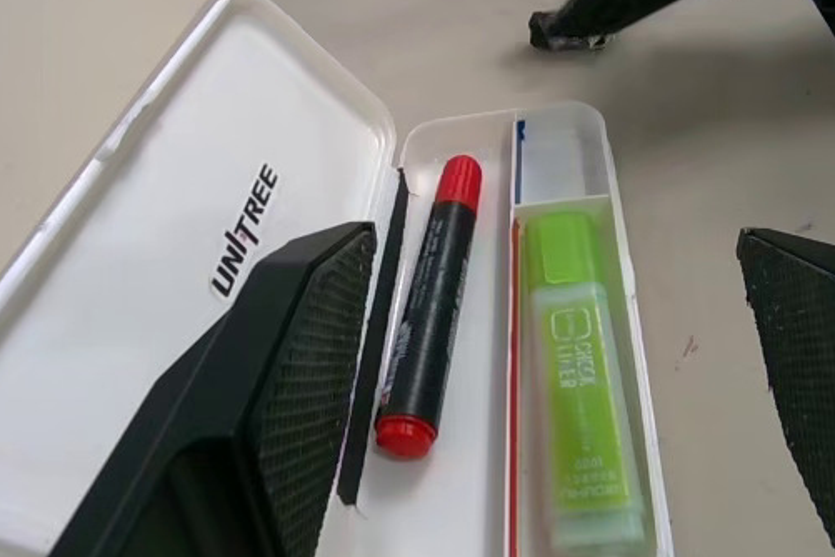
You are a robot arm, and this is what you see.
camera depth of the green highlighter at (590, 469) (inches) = 7.2
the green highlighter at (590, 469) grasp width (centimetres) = 2.7
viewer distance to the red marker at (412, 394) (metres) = 0.206
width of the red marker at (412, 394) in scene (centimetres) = 1.8
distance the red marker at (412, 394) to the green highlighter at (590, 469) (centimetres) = 6.0
